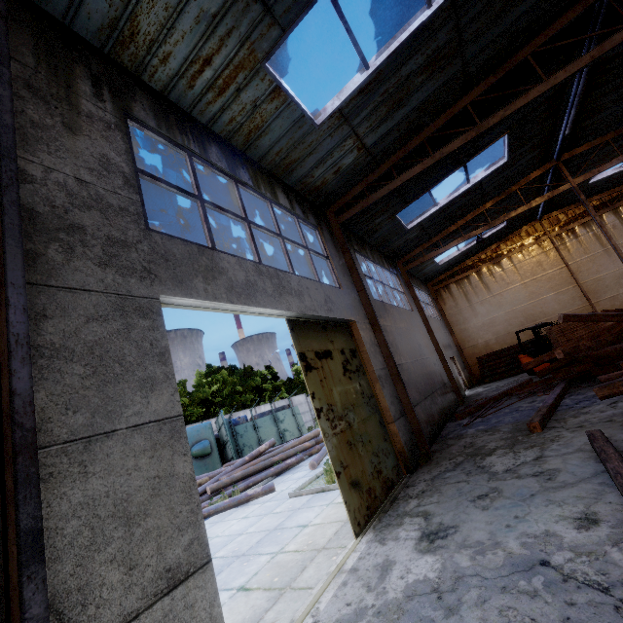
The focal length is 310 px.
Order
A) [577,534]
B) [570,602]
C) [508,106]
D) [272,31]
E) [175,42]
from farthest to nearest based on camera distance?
[508,106] > [272,31] > [175,42] > [577,534] > [570,602]

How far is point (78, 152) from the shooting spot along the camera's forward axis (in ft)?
11.6

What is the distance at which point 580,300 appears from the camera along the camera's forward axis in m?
19.2

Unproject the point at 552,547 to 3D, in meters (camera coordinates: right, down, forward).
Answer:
(2.58, 2.53, 3.33)

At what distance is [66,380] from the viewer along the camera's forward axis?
2.53 metres

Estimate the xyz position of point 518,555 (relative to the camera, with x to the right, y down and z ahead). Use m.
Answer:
(2.25, 2.66, 3.39)

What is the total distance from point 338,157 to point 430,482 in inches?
319

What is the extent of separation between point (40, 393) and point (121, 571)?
1.45 meters

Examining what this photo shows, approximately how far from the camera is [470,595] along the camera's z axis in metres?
3.07

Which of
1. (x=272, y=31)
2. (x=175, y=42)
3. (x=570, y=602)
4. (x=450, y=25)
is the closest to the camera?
(x=570, y=602)

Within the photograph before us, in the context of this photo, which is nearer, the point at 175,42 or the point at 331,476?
the point at 175,42

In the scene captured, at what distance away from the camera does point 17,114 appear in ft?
10.3

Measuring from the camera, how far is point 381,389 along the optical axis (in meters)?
7.84

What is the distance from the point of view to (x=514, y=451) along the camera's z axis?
6.50 meters

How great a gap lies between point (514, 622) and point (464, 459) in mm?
4780

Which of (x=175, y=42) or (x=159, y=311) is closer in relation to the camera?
(x=159, y=311)

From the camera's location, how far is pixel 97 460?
247cm

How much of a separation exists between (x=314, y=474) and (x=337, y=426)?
18.7 feet

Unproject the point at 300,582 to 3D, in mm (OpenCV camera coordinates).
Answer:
(-163, 3944, 4531)

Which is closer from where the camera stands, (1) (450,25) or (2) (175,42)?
(2) (175,42)

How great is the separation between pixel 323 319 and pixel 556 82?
25.5 ft

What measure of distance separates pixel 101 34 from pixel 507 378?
868 inches

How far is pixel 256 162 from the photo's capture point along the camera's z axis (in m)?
7.44
